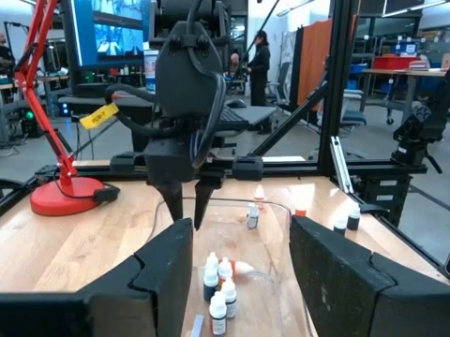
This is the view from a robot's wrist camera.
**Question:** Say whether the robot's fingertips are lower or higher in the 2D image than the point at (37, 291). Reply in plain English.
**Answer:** In the 2D image, the robot's fingertips appear higher than the point at (37, 291).

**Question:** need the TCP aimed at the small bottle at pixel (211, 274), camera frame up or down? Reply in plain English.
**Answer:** Go down.

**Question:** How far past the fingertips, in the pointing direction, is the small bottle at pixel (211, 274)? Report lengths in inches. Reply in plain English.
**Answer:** The small bottle at pixel (211, 274): 8.7 inches.

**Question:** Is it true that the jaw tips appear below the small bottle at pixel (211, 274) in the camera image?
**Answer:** No.

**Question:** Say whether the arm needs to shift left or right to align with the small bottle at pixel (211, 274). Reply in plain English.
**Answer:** Left for the small bottle at pixel (211, 274).

